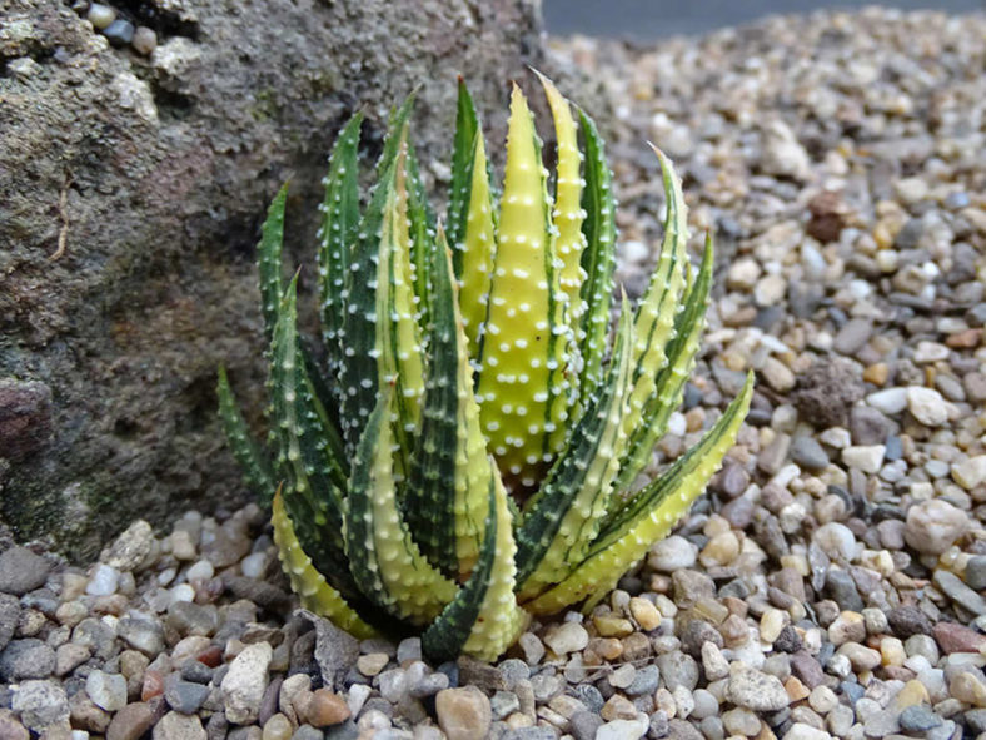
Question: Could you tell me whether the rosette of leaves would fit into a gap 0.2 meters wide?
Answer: yes

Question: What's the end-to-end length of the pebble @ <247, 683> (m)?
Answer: 0.013

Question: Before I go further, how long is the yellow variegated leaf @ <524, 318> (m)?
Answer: 0.061

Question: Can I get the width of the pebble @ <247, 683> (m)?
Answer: 0.007

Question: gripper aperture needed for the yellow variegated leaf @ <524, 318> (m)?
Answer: 0.012

